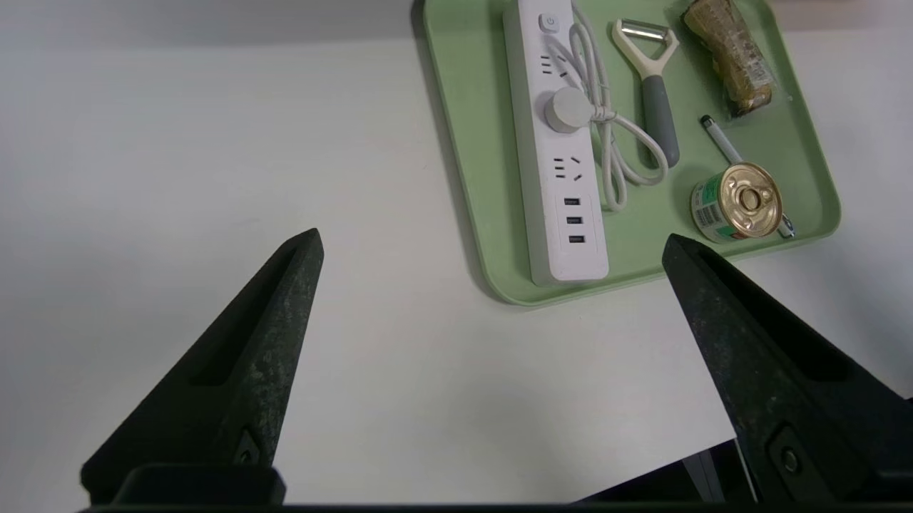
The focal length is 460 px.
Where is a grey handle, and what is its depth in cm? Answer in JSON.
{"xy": [658, 112], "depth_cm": 39.1}
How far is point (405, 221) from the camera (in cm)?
32.7
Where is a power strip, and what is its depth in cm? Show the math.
Pixel: (565, 234)
Endpoints: (517, 144), (590, 136)
Apparent span = √((590 - 517)² + (144 - 136)²) = 73 px
Physical span ≈ 5.5 cm
Distance from the camera = focal length · physical span / apparent span = 460 · 5.5 / 73 = 34.7 cm
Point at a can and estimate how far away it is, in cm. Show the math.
Pixel: (737, 204)
Endpoints: (691, 208), (780, 195)
Apparent span = √((780 - 691)² + (208 - 195)²) = 90 px
Physical span ≈ 7.4 cm
Distance from the camera = focal length · physical span / apparent span = 460 · 7.4 / 90 = 37.8 cm
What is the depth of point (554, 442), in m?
0.328
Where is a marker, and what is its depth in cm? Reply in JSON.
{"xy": [787, 230], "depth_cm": 42.1}
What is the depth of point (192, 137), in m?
0.297
